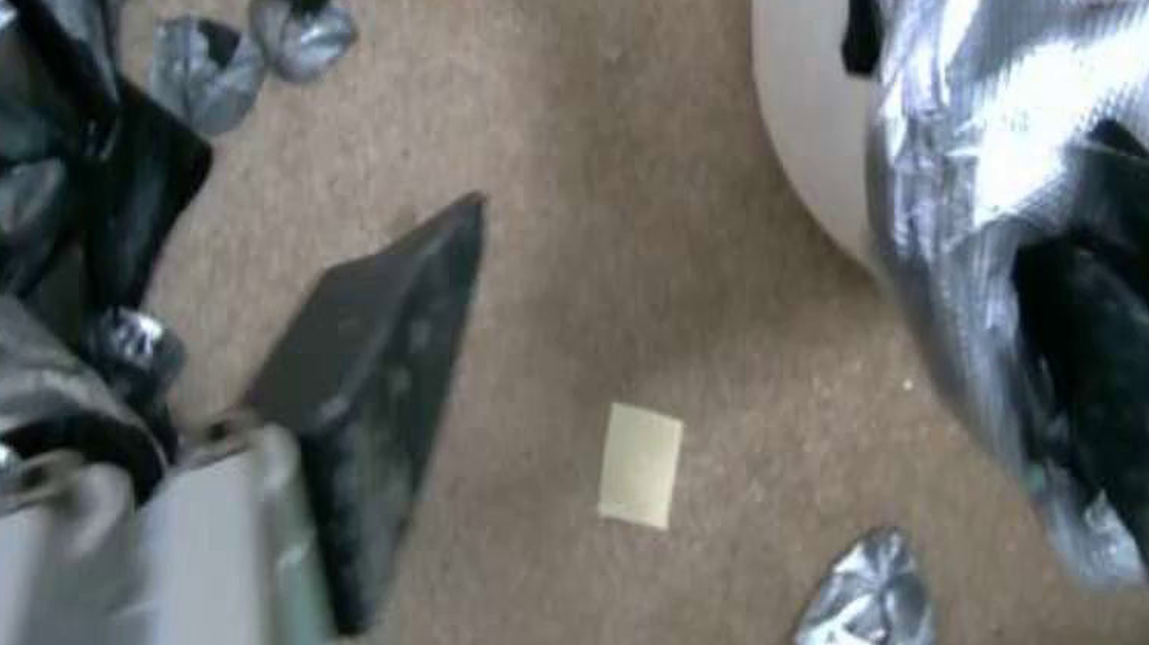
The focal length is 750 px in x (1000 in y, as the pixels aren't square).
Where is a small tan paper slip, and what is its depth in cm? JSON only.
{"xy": [640, 465], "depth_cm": 35.5}
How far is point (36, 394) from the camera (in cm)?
27.0
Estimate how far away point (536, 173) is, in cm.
39.5
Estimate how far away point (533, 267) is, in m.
0.382
